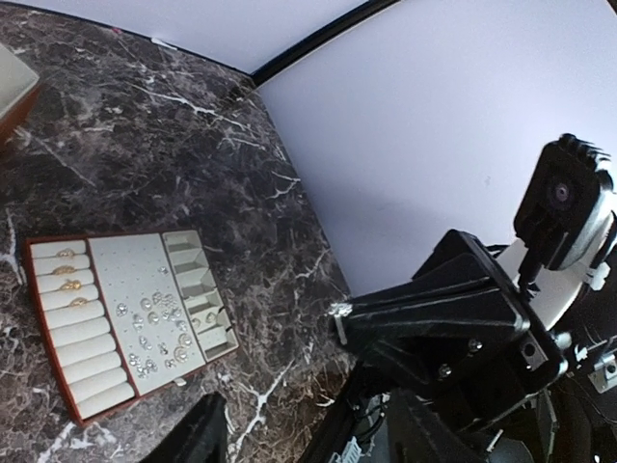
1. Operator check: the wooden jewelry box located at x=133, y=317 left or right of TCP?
Left.
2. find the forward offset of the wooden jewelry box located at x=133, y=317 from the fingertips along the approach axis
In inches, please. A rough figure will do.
6 in.
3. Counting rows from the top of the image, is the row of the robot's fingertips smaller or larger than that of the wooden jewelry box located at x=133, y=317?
Larger.
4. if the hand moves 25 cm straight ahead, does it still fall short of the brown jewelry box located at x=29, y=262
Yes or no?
No.
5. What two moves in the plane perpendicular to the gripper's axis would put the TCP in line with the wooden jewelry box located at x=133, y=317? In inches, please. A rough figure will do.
Left by 6 in / down by 4 in.
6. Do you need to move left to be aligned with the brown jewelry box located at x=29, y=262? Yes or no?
Yes.
